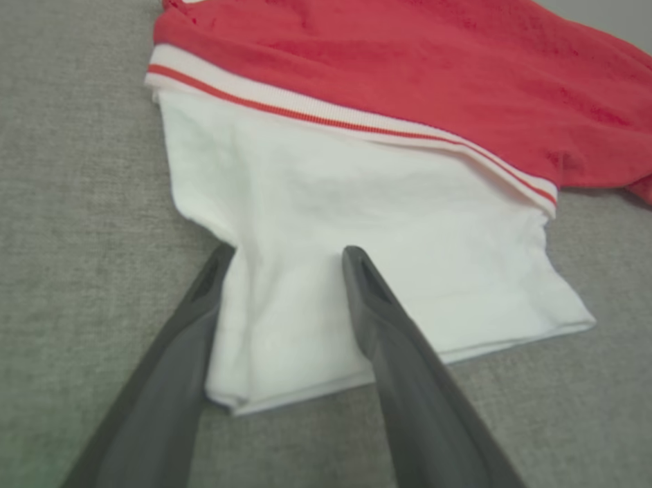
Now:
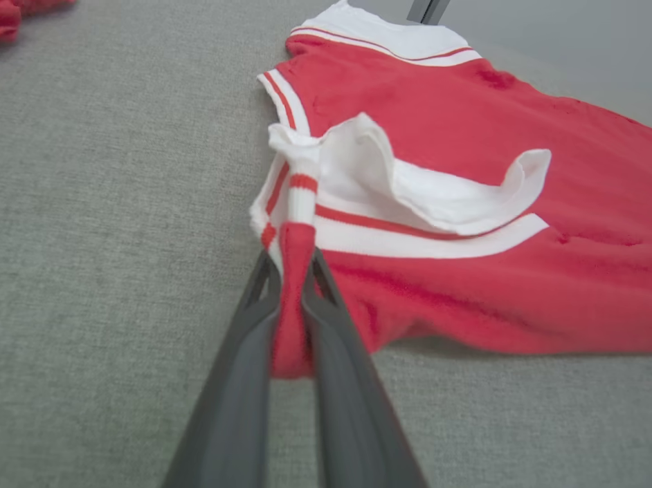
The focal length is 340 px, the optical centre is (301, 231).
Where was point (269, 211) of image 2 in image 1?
moved
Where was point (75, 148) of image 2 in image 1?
out of view
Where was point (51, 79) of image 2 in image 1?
out of view
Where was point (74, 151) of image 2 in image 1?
out of view
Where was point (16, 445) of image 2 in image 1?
out of view
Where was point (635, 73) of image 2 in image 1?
hidden
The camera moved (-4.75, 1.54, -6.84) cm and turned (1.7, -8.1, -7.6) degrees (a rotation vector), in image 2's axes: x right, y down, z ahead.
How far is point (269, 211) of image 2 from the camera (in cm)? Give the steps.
Same point in image 1: it moved, so can't triangulate
Depth by eye ≈ 11.4 cm
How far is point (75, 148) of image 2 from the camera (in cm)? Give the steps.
Same point in image 1: out of view, so can't triangulate
Depth by eye ≈ 15.7 cm
